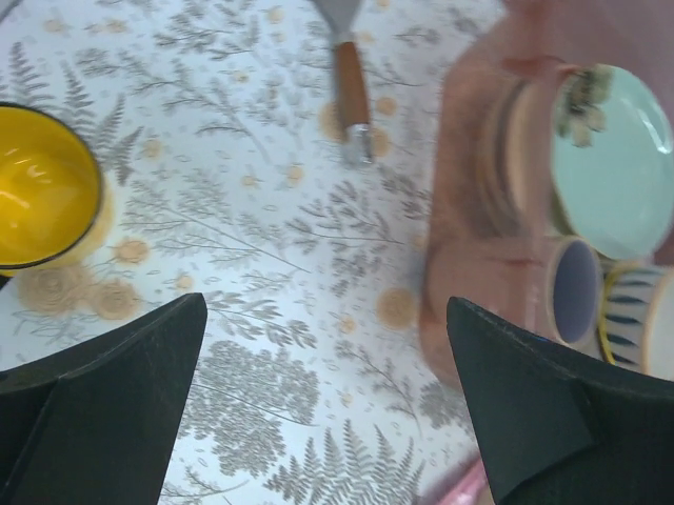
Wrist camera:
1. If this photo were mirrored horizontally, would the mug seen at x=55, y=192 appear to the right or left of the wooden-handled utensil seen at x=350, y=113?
Right
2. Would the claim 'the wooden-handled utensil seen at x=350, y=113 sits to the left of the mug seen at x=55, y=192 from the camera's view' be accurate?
No
